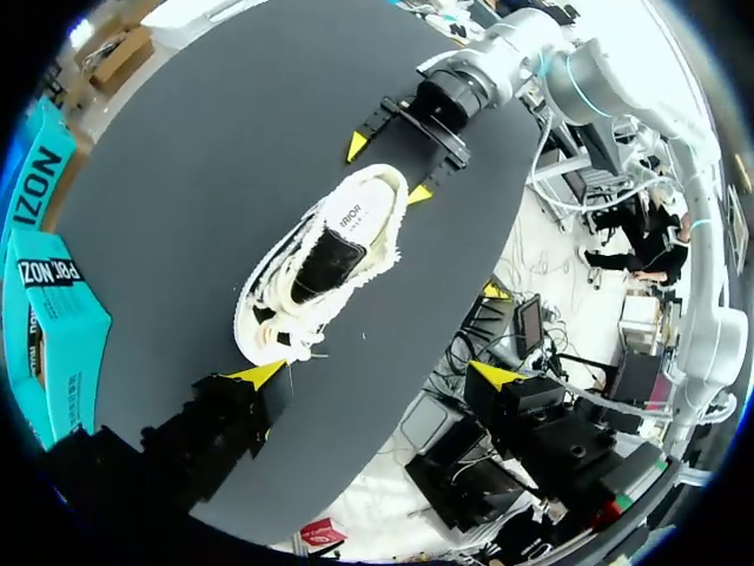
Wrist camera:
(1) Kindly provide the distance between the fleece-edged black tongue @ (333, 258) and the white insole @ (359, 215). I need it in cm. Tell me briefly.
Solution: The fleece-edged black tongue @ (333, 258) and the white insole @ (359, 215) sit about 9.4 centimetres from each other.
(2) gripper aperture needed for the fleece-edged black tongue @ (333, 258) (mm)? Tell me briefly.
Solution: The span of the fleece-edged black tongue @ (333, 258) from edge to edge is 36 millimetres.
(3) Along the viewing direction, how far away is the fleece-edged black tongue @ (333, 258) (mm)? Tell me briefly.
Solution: In camera coordinates, the fleece-edged black tongue @ (333, 258) has a depth of 197 millimetres.
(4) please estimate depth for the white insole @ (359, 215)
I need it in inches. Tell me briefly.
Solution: The range from the camera to the white insole @ (359, 215) is 10.7 inches.
